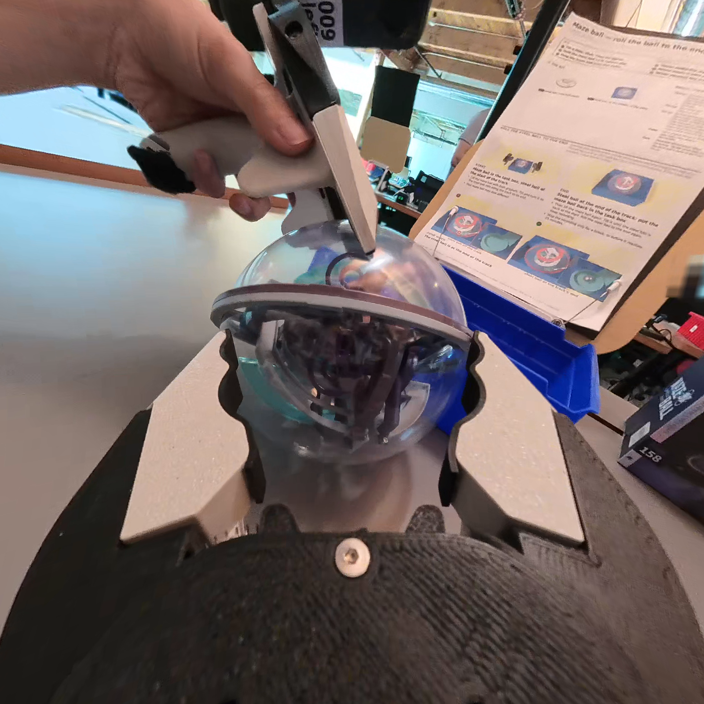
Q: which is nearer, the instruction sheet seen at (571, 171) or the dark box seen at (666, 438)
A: The dark box
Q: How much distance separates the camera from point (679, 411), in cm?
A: 32.1 cm
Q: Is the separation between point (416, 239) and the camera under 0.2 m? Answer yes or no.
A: No
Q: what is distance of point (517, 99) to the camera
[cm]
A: 47.0 cm
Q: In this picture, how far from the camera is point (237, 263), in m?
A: 0.445 m
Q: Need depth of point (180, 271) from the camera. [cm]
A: 36.7 cm
